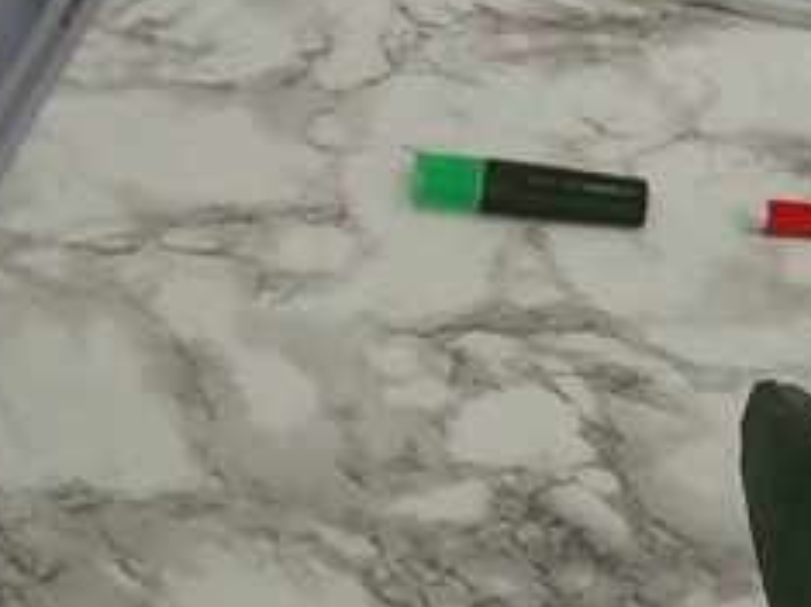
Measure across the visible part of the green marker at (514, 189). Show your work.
Physical size ≈ 10.3 cm
Endpoints: (416, 178), (645, 205)
Apparent size = sqrt((645 - 416)^2 + (205 - 178)^2) = 231 px
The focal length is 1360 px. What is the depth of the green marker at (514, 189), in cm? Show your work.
Depth = focal length * physical size / apparent size = 1360 * 10.3 / 231 = 60.6 cm
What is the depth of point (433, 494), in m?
0.53
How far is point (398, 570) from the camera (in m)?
0.52
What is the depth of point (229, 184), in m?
0.63
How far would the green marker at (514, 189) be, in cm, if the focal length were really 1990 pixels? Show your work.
Depth = focal length * physical size / apparent size = 1990 * 10.3 / 231 = 88.7 cm
